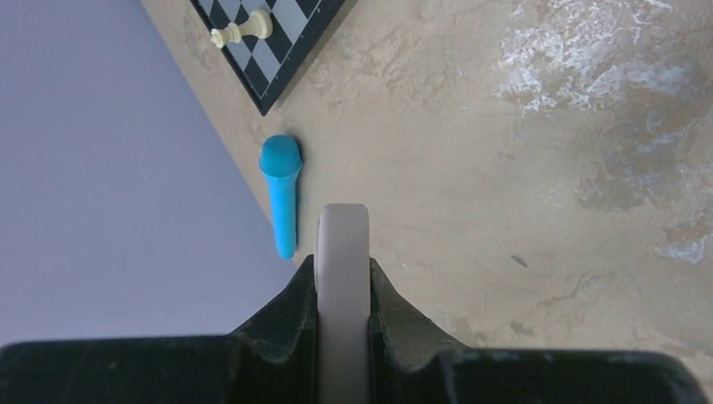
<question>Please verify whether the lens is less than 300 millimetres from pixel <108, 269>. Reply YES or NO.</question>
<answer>NO</answer>
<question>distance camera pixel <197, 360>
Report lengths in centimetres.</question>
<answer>about 3.3 centimetres</answer>
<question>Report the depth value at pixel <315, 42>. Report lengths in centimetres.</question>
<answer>about 36.5 centimetres</answer>
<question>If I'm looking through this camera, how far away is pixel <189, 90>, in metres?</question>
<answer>about 0.708 metres</answer>
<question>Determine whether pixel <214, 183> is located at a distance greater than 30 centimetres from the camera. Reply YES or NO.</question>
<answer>YES</answer>
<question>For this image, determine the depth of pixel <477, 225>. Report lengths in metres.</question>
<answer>about 0.350 metres</answer>
